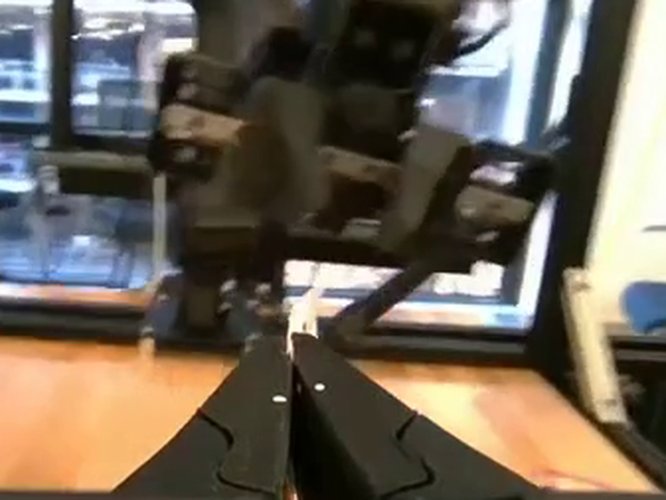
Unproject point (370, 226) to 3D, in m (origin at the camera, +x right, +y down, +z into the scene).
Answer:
(0.016, -0.011, 0.313)

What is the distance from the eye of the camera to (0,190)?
7.226 feet

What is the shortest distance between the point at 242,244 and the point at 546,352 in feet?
1.088

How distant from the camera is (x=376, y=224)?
1.020ft

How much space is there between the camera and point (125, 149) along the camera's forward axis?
100.3 centimetres

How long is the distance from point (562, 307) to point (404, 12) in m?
0.473

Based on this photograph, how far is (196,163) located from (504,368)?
0.494 m

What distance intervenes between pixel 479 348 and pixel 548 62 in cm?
271.0

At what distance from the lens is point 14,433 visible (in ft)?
1.494

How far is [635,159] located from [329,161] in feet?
9.093

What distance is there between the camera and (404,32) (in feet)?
0.966

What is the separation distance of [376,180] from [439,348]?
418 millimetres

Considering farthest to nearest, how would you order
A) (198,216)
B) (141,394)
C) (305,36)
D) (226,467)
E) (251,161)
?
(198,216), (141,394), (305,36), (251,161), (226,467)

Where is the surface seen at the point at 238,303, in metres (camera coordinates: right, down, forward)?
(-0.103, 0.057, 0.682)

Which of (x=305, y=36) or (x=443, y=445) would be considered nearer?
(x=443, y=445)

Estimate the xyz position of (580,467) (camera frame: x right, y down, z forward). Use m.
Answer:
(0.185, 0.166, 0.521)

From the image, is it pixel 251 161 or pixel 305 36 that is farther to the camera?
pixel 305 36

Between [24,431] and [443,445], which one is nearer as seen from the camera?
[443,445]

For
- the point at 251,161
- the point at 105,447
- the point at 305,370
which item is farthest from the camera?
the point at 105,447

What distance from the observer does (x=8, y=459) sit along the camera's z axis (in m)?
0.421

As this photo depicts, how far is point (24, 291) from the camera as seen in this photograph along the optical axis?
0.721 m

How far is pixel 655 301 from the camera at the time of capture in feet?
7.592

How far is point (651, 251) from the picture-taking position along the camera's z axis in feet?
8.860
